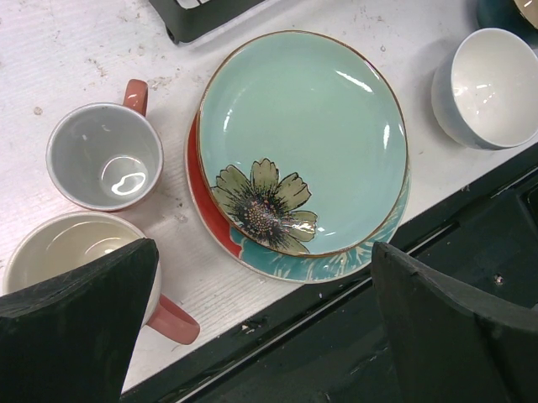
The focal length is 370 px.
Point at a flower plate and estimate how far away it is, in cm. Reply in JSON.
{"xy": [303, 143], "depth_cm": 33.6}
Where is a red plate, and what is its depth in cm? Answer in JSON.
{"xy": [202, 202], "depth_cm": 29.7}
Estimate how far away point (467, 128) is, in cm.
33.5
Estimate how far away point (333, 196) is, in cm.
33.9
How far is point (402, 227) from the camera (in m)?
0.384
